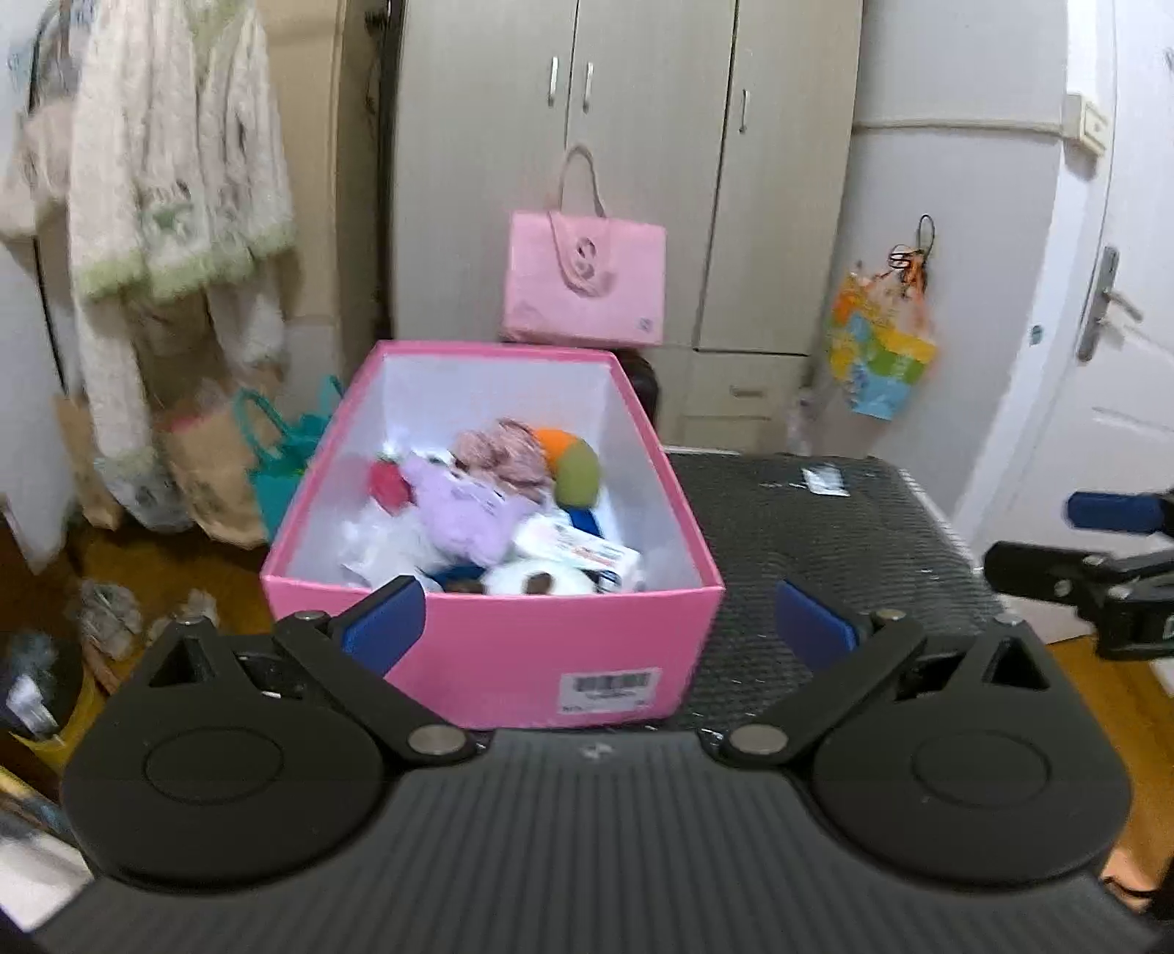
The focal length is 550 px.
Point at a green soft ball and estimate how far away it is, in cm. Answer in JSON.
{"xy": [577, 478], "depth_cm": 44.6}
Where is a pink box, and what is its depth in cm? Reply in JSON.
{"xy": [491, 660], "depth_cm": 23.6}
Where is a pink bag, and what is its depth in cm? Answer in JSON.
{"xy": [580, 279], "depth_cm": 106.0}
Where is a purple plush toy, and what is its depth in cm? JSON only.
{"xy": [470, 518], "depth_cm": 32.1}
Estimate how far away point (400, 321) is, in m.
1.141
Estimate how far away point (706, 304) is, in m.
1.268
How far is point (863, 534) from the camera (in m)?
0.468
